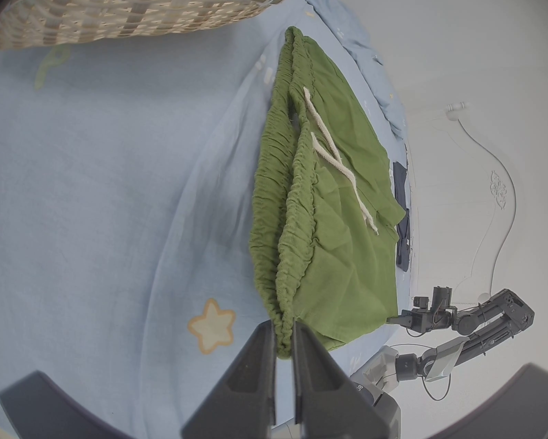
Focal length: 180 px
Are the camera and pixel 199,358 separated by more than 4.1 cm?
yes
